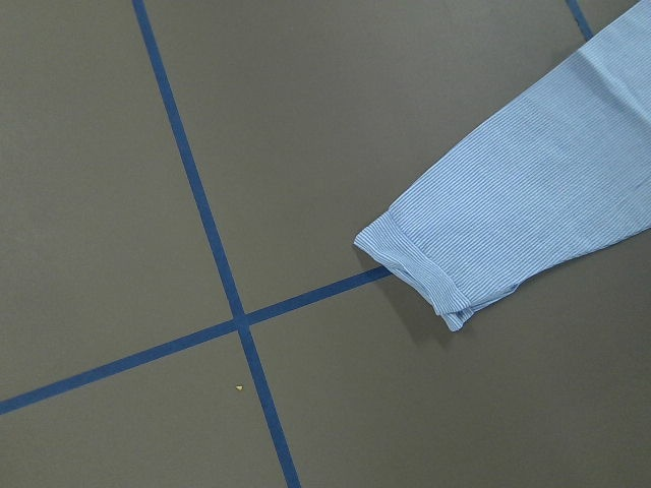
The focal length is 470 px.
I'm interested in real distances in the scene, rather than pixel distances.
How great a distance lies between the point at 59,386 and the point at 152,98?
0.849 ft

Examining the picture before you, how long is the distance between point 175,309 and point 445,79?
318 millimetres

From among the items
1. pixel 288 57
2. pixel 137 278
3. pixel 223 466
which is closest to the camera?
pixel 223 466

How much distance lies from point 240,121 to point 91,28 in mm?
168

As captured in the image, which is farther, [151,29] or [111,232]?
[151,29]

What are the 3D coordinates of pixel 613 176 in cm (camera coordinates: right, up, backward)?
(26.1, 6.4, -42.8)

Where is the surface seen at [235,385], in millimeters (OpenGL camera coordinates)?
(-74, -113, -385)

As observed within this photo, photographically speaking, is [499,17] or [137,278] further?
[499,17]

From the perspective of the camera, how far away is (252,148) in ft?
1.39

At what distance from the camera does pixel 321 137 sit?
0.43 meters

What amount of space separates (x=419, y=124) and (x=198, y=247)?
22.6cm

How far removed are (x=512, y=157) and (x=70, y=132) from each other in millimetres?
396

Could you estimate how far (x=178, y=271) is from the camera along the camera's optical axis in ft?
1.31

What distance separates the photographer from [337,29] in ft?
1.47

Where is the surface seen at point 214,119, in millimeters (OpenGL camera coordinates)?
(-101, 115, -426)

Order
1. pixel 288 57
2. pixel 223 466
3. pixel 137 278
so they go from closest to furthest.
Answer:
pixel 223 466, pixel 137 278, pixel 288 57

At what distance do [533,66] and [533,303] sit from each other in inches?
8.80

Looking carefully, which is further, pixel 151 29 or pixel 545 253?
pixel 151 29

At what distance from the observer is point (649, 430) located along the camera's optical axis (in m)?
0.39

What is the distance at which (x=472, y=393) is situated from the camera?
39.0cm

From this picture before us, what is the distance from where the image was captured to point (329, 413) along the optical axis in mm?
384

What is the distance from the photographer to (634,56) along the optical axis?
1.478 ft

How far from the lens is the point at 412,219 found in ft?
1.35
